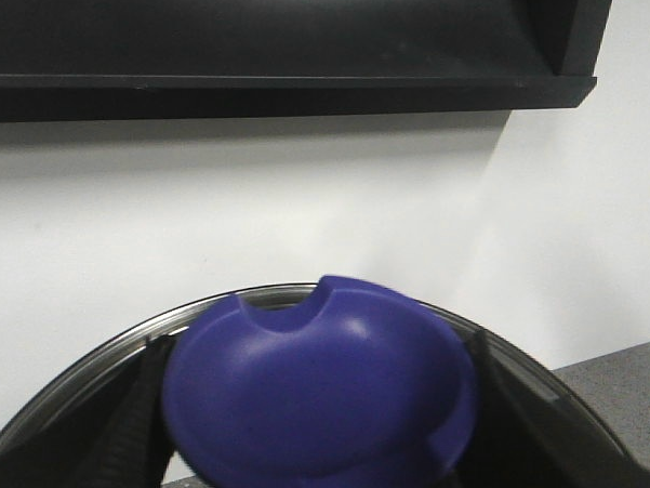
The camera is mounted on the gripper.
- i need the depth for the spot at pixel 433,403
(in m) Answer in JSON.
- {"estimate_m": 0.089}
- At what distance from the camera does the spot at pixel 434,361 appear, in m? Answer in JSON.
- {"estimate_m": 0.093}
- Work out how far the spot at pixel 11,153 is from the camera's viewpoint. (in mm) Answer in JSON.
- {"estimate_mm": 315}
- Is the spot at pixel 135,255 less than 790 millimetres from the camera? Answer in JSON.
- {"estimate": true}
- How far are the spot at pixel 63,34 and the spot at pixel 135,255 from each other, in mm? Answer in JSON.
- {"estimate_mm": 155}
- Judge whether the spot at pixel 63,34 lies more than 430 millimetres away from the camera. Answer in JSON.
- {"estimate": false}
